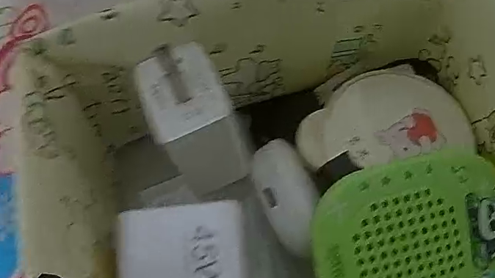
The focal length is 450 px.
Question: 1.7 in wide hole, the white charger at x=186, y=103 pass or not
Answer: Yes

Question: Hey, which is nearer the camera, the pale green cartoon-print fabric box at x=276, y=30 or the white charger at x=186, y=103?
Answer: The white charger

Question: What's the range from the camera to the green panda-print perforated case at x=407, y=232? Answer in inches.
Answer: Around 6.5 in

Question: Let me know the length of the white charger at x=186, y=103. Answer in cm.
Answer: Around 5.9 cm

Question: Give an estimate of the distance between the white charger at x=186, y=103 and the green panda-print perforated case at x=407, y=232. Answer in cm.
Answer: Around 9.6 cm

